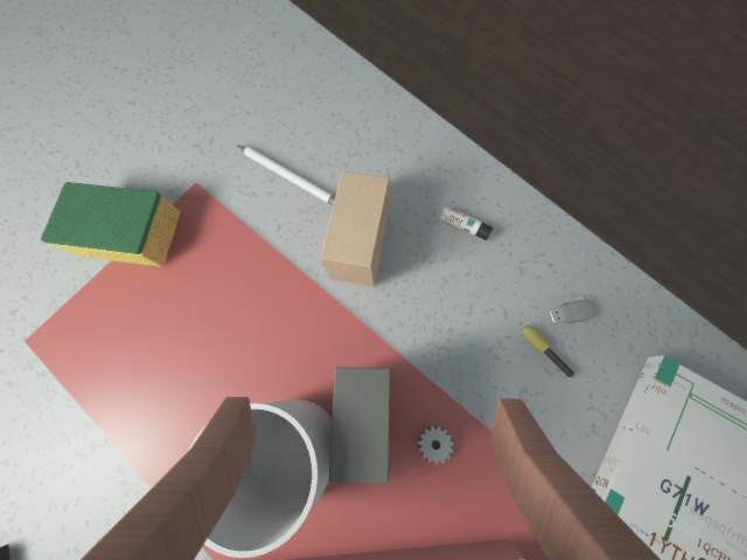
Q: How far ahead, along the approach direction, is the mug from the gripper fingers?
[1] 239 mm
[2] 491 mm
[3] 116 mm
[4] 57 mm
A: 3
Q: Is the gripper lined up with the box located at 356,229 to within 10 mm?
[1] No
[2] Yes
A: 1
Q: How far to go forward till I'm level with the battery?
[1] 64 mm
[2] 126 mm
[3] 248 mm
A: 3
Q: If the end effector travels 41 mm straight along where it's pointed, does it stop short of the box located at 361,426?
[1] No
[2] Yes
A: 2
Q: How far do the arm's fingertips sit from the gear?
[1] 197 mm
[2] 428 mm
A: 1
Q: need the TCP aimed at the box located at 361,426, camera frame up or down?
[1] up
[2] down
A: 2
Q: Determine the lateral and vertical displacement of the end effector required to align it with the battery in the gripper frame.
[1] 87 mm to the left, then 6 mm up
[2] 87 mm to the right, then 6 mm up
A: 2
